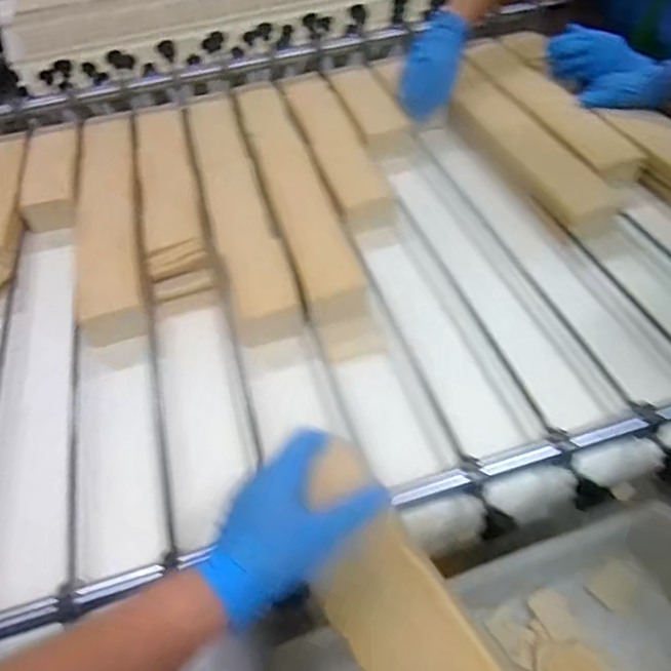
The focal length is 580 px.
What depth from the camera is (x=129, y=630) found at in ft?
1.158

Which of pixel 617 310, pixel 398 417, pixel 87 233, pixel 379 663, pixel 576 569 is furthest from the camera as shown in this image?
pixel 576 569

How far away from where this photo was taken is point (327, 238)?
808 millimetres

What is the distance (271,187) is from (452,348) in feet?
1.205

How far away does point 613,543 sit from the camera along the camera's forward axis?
910 millimetres

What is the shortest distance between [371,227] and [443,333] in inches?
7.86

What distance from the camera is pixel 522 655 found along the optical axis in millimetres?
877

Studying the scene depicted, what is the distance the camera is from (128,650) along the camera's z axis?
349mm

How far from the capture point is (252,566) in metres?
0.406

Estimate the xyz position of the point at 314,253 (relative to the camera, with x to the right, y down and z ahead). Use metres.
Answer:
(-0.029, -0.111, 0.786)

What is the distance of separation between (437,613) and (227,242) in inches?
21.13

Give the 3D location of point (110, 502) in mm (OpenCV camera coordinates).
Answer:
(-234, 173, 600)

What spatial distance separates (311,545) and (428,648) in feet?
0.336

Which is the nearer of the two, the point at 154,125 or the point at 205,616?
the point at 205,616

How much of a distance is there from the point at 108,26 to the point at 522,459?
57.67 inches

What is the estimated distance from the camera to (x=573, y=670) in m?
0.866

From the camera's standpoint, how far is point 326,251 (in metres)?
0.790

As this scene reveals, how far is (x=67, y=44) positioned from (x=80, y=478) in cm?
124.5

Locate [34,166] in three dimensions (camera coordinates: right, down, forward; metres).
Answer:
(-0.488, -0.274, 0.936)

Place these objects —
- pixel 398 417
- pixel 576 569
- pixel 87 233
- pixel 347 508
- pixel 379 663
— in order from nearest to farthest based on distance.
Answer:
1. pixel 379 663
2. pixel 347 508
3. pixel 398 417
4. pixel 87 233
5. pixel 576 569

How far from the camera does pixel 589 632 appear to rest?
2.897ft

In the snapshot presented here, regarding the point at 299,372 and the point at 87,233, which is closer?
the point at 299,372

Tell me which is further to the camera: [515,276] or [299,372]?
[515,276]
